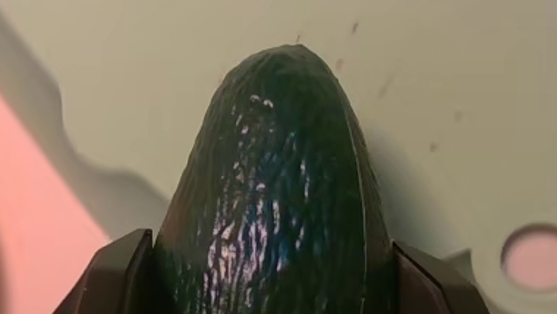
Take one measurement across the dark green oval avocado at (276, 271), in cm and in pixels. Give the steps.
Physical size ≈ 4.7 cm
Edges: (154, 258), (395, 285)
Apparent size = √((395 − 154)² + (285 − 258)²) = 243 px
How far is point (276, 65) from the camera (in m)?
0.112
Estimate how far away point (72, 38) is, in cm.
19.6
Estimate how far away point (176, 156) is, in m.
0.191
